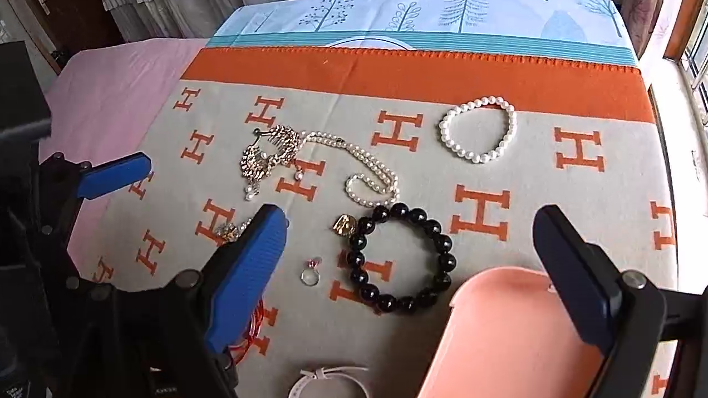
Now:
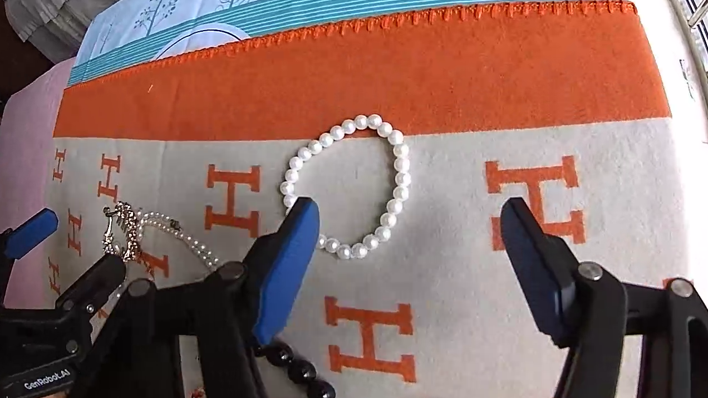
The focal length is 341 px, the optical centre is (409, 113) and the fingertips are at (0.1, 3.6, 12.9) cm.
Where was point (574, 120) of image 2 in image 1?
[601, 116]
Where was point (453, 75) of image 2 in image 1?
[542, 87]
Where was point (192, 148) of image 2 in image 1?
[366, 100]
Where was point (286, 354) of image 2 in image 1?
[422, 216]
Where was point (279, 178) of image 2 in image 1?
[436, 121]
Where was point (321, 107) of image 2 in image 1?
[467, 90]
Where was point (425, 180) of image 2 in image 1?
[524, 131]
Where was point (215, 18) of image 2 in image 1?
[386, 34]
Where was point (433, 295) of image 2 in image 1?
[523, 187]
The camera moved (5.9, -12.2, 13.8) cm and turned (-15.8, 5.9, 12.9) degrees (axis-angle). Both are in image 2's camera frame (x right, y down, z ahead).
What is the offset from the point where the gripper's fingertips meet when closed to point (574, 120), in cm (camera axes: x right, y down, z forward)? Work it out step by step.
In image 1: (601, 116)
Lens distortion: large, but it mostly cancels out here
With the camera's turn undone = (601, 116) rotated by (15.8, -5.9, -12.9) degrees = (551, -17)
Parallax in y = -17 - 120 = -137 px
Pixels from centre = -17 - 113 = -130 px
Depth = (focal length * move down - pixels from centre * move ahead) / parallax = (341 * (-12.2) - (-130) * 13.8) / (-137) = (-4160.2 - (-1794)) / (-137) = -2366.2 / (-137) = 17.3 cm
Right of the camera: about 9.1 cm
Down from the camera: about 0.4 cm
Offset = (right, down, depth) - fingertips = (9.1, 0.4, 17.3) - (0.1, 3.6, 12.9) = (9.0, -3.2, 4.4) cm
If I closed now, would that point be between the fingertips? no
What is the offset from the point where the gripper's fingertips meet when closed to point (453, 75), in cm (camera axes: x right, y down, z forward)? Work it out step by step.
In image 1: (542, 87)
Lens distortion: small
With the camera's turn undone = (542, 87) rotated by (15.8, -5.9, -12.9) degrees = (491, -36)
Parallax in y = -36 - 75 = -111 px
Pixels from centre = -36 - 113 = -149 px
Depth = (focal length * move down - pixels from centre * move ahead) / parallax = (341 * (-12.2) - (-149) * 13.8) / (-111) = (-4160.2 - (-2056.2)) / (-111) = -2104 / (-111) = 19.0 cm
Right of the camera = (x - centre x) * depth / focal length = (453 - 409) * 19.0 / 341 = 2.5 cm
Down from the camera = (y - centre y) * depth / focal length = (75 - 113) * 19.0 / 341 = -2.1 cm
Offset = (right, down, depth) - fingertips = (2.5, -2.1, 19.0) - (0.1, 3.6, 12.9) = (2.4, -5.7, 6.1) cm
If I closed now, would that point be between the fingertips? no
